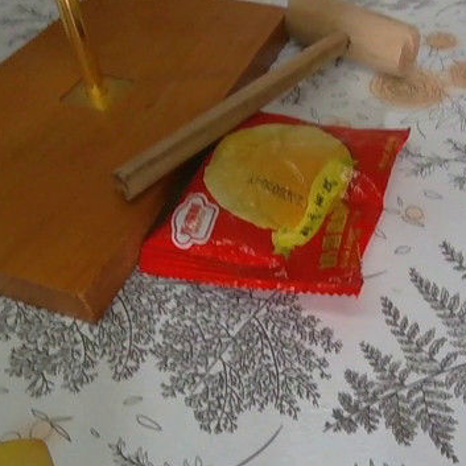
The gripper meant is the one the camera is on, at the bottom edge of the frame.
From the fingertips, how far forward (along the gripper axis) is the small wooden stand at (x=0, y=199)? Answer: 121 mm.
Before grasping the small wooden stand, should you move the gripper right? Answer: No.
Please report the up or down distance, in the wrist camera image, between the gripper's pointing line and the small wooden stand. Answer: 11 mm up.
